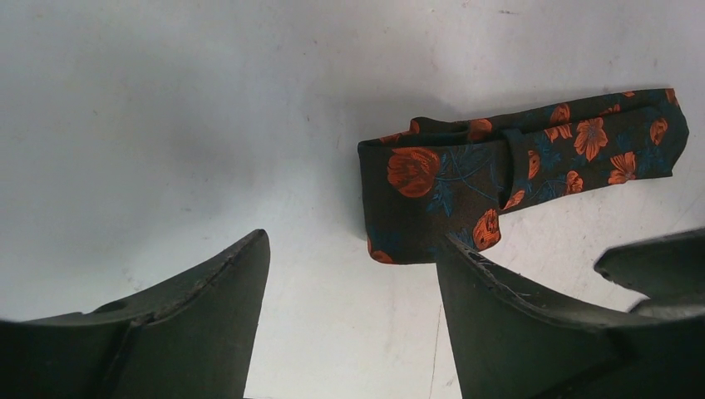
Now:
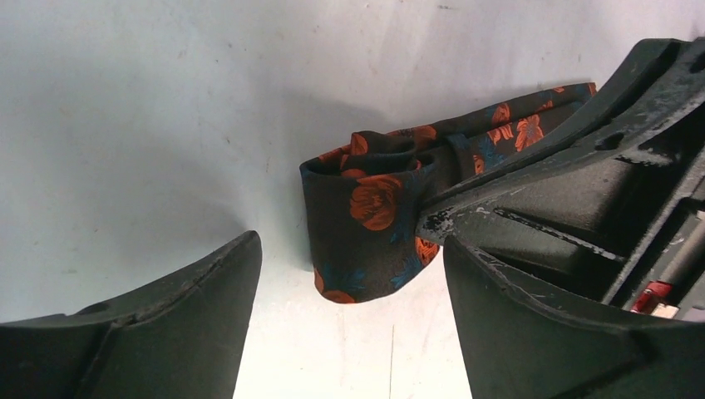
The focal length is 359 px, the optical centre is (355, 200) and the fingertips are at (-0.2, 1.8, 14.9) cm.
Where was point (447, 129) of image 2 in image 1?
[503, 123]
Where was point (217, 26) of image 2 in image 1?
[306, 26]
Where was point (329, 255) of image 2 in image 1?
[373, 218]
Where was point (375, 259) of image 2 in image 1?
[413, 225]
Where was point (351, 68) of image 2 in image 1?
[415, 64]
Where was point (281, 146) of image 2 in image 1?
[350, 127]
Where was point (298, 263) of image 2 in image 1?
[357, 231]
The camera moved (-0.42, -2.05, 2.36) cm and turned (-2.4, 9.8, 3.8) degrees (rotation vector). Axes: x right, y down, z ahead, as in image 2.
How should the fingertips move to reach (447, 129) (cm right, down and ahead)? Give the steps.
In image 1: (503, 123)
Lens distortion: small
With the camera's turn undone = (503, 123) rotated by (2.4, -9.8, -3.8) degrees = (431, 104)
Parallax in y = 104 - 129 = -25 px
Pixels from centre = 104 - 200 = -96 px
Depth = (focal length * move down - pixels from centre * move ahead) / parallax = (359 * (-2.05) - (-96) * 2.36) / (-25) = (-735.95 - (-226.56)) / (-25) = -509.39 / (-25) = 20.4 cm
Right of the camera = (x - centre x) * depth / focal length = (447 - 355) * 20.4 / 359 = 5.2 cm
Down from the camera = (y - centre y) * depth / focal length = (129 - 200) * 20.4 / 359 = -4.0 cm
From the fingertips = (right, down, depth) - fingertips = (5.2, -4.0, 20.4) - (-0.2, 1.8, 14.9) = (5.4, -5.8, 5.5) cm
Between the fingers? no
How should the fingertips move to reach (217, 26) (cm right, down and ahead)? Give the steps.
In image 1: (306, 26)
Lens distortion: small
With the camera's turn undone = (306, 26) rotated by (2.4, -9.8, -3.8) degrees = (227, 5)
Parallax in y = 5 - 26 = -21 px
Pixels from centre = 5 - 200 = -195 px
Depth = (focal length * move down - pixels from centre * move ahead) / parallax = (359 * (-2.05) - (-195) * 2.36) / (-21) = (-735.95 - (-460.2)) / (-21) = -275.75 / (-21) = 13.1 cm
Right of the camera = (x - centre x) * depth / focal length = (217 - 355) * 13.1 / 359 = -5.0 cm
Down from the camera = (y - centre y) * depth / focal length = (26 - 200) * 13.1 / 359 = -6.3 cm
From the fingertips = (right, down, depth) - fingertips = (-5.0, -6.3, 13.1) - (-0.2, 1.8, 14.9) = (-4.8, -8.1, -1.8) cm
Between the fingers? no
